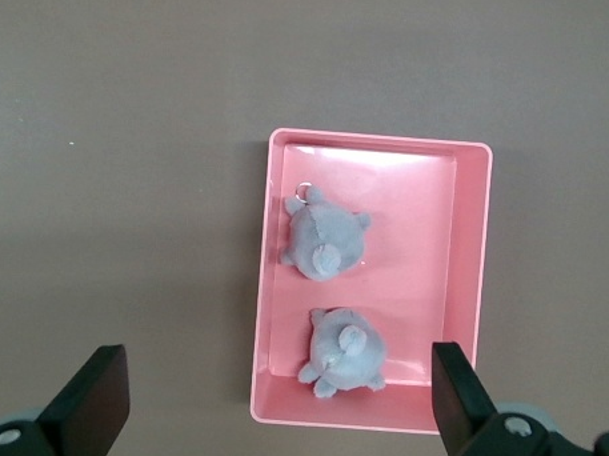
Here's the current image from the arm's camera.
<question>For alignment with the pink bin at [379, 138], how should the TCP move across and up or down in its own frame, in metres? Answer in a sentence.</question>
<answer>To line the gripper up with the pink bin at [379, 138] in its own frame, it should move 0.086 m right and 0.042 m up.</answer>
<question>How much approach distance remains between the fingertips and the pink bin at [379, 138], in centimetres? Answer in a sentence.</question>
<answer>The approach depth from the fingertips to the pink bin at [379, 138] is about 40.6 cm.</answer>
